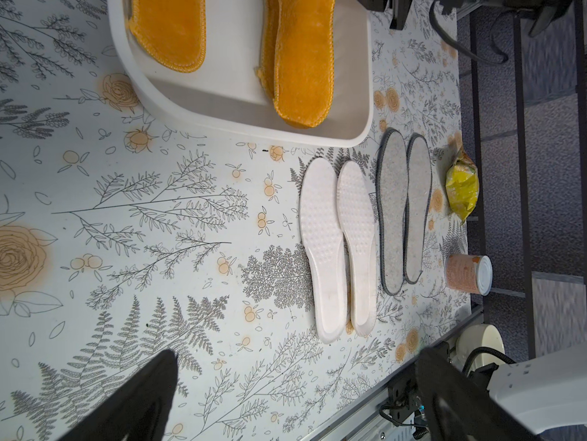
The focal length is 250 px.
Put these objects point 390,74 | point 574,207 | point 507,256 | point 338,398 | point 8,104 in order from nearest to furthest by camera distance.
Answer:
point 8,104, point 338,398, point 390,74, point 574,207, point 507,256

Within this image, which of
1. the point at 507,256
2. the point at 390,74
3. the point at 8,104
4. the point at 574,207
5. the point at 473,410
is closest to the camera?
the point at 473,410

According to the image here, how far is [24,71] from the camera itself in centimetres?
17.4

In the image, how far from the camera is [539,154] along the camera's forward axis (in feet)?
1.76

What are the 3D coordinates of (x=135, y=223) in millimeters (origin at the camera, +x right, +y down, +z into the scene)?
(-135, 2, 211)

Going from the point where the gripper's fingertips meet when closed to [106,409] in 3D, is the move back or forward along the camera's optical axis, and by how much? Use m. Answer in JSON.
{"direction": "back", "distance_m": 0.027}

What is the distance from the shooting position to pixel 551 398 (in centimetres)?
28.7

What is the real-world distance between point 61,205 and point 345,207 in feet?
0.96

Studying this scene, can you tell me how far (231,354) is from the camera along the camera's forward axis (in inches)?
10.16

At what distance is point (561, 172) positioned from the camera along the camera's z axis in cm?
51.2

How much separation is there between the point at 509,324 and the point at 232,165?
0.74 m

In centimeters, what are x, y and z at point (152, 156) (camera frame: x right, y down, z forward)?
(-12.5, -5.3, 21.9)

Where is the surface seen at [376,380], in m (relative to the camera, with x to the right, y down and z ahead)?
(0.131, 0.237, 0.393)

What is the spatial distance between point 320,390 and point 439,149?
487 mm

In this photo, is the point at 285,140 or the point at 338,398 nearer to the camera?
the point at 285,140

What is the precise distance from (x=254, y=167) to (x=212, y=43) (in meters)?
0.12

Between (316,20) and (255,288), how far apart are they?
0.942 ft

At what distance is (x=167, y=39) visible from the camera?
0.694ft

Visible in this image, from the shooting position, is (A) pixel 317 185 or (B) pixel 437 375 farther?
(A) pixel 317 185

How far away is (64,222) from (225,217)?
0.12 m

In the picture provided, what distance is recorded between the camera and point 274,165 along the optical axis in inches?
11.42

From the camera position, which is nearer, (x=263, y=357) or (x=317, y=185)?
(x=263, y=357)

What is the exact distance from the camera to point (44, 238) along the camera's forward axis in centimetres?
17.9

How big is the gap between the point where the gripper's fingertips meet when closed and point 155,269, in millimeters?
175

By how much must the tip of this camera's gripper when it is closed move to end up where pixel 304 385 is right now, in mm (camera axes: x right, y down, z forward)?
(13, 143, 216)

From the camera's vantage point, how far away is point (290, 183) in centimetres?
30.2

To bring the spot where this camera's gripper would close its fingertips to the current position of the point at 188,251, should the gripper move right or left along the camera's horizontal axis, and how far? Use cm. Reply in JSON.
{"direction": "left", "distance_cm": 10.0}
